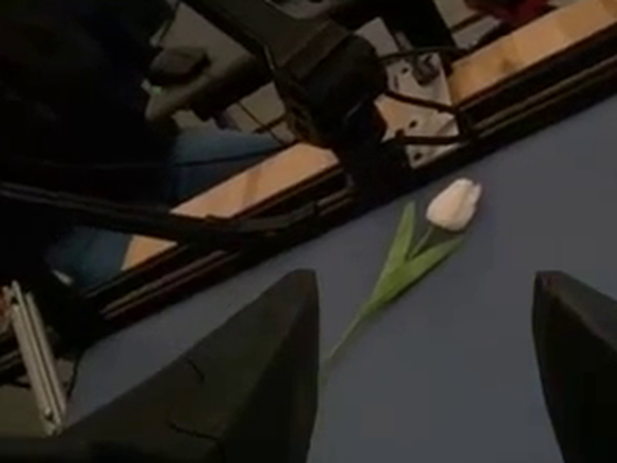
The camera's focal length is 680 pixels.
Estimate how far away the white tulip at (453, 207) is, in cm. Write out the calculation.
Real span ≈ 4.4 cm
Edges: (436, 225), (477, 185)
Span in the image = √((477 - 436)² + (225 - 185)²) = 57 px
Depth = focal length × real span / span in the image = 680 × 4.4 / 57 = 52.5 cm
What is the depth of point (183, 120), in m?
0.984
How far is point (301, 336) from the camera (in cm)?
8.6
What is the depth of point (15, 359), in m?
0.770
